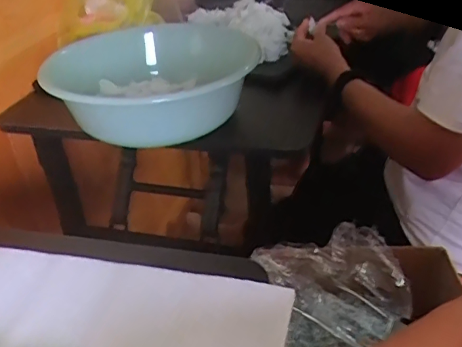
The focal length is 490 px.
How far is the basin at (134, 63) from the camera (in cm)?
69.7
